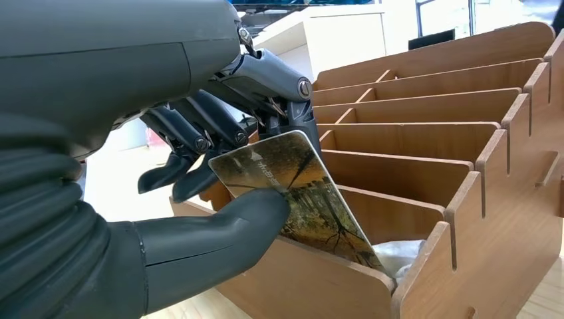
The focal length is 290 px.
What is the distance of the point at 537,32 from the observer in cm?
16.6
